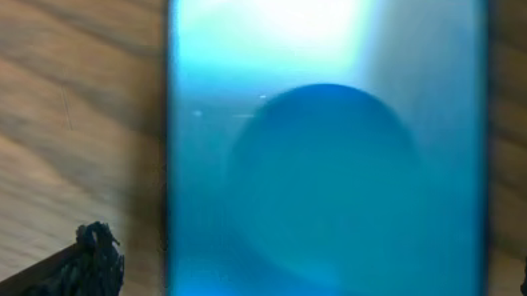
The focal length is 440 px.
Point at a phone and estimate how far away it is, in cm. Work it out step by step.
Pixel: (327, 59)
Endpoints: (168, 158), (486, 160)
Size in pixels = √((486 − 168)² + (160 − 158)²) = 318 px
Real size ≈ 7.6 cm
Distance from the camera = focal length × real size ÷ size in pixels = 440 × 7.6 ÷ 318 = 10.5 cm
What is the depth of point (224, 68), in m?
0.100
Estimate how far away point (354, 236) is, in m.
0.101
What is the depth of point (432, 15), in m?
0.102
